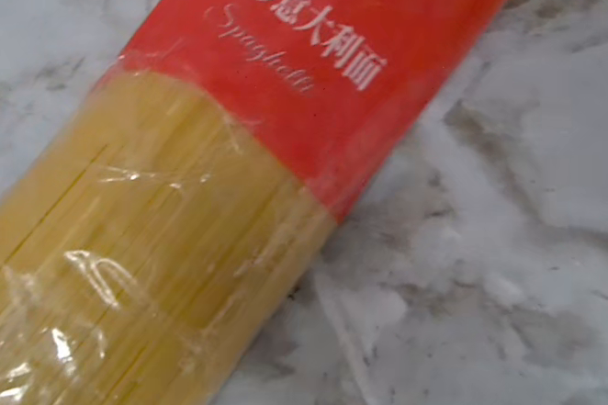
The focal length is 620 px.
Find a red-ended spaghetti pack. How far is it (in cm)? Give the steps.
Location: (53, 355)
Edges: (8, 192), (222, 382)
Size in the image = √((222 - 8)² + (382 - 192)²) = 286 px
Physical size ≈ 7.8 cm
Depth = focal length · physical size / size in the image = 620 · 7.8 / 286 = 16.9 cm
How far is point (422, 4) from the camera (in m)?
0.181
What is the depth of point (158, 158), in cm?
17.0
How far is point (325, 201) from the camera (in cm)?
17.4
